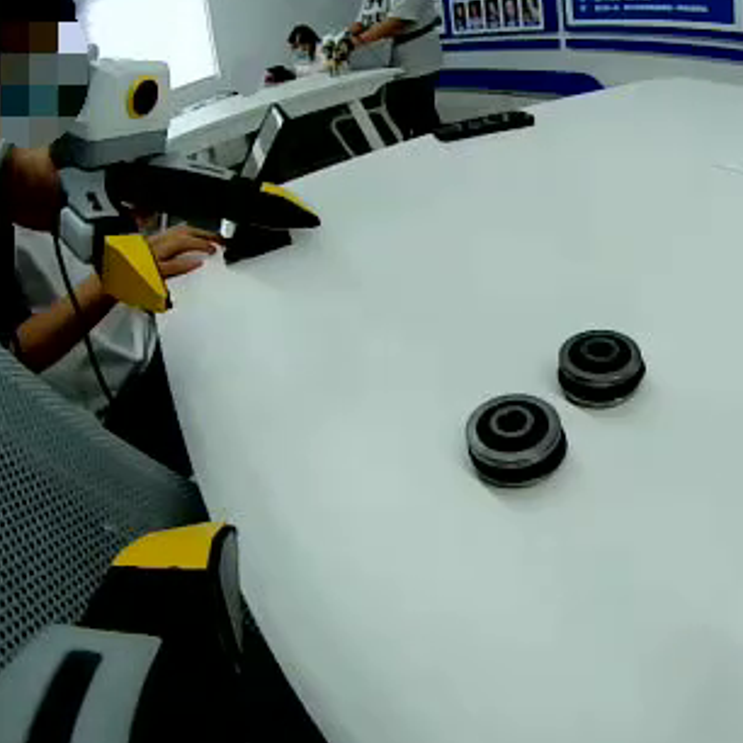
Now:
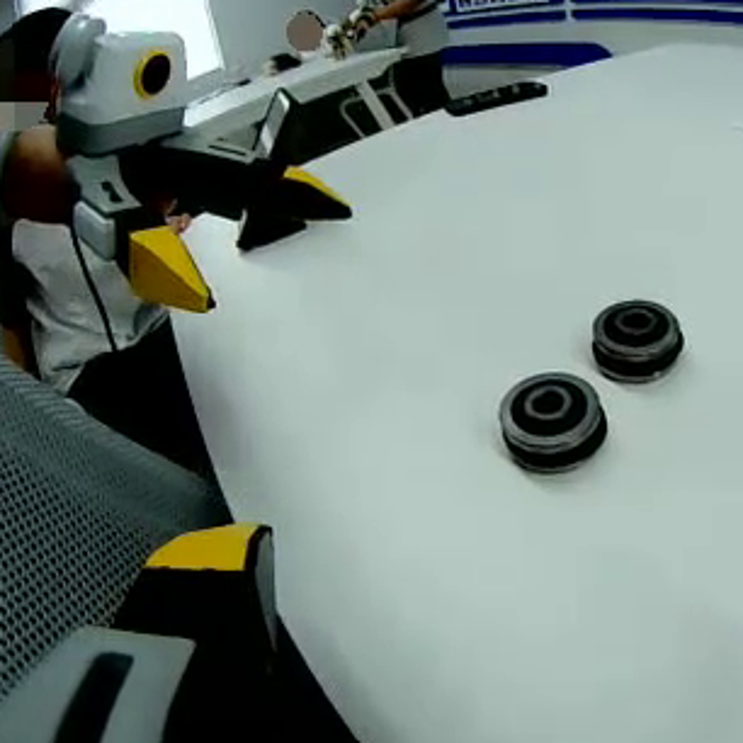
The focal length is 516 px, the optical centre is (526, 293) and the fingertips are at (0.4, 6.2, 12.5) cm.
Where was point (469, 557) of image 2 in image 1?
[431, 564]
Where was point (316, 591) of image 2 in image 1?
[285, 592]
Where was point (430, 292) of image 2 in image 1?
[406, 314]
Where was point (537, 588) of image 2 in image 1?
[496, 595]
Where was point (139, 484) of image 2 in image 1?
[123, 478]
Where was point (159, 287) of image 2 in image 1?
[127, 288]
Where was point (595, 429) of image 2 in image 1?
[555, 447]
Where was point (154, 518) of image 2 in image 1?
[135, 511]
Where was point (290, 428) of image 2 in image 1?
[265, 435]
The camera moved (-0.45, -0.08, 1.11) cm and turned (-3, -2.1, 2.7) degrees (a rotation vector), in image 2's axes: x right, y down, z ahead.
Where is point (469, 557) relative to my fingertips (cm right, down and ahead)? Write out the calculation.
In image 1: (431, 564)
Lens distortion: too large to triangulate
Depth: about 17.1 cm
Right of the camera: about -2.1 cm
Down from the camera: about 9.7 cm
From the fingertips = (right, down, depth) - fingertips = (-2.1, 9.7, 17.1) - (0.4, 6.2, 12.5) = (-2.5, 3.5, 4.6) cm
Between the fingers? no
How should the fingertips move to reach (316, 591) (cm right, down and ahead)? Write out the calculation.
In image 1: (285, 592)
Lens distortion: too large to triangulate
Depth: about 16.1 cm
Right of the camera: about -8.0 cm
Down from the camera: about 11.4 cm
From the fingertips = (right, down, depth) - fingertips = (-8.0, 11.4, 16.1) - (0.4, 6.2, 12.5) = (-8.4, 5.2, 3.6) cm
Between the fingers? no
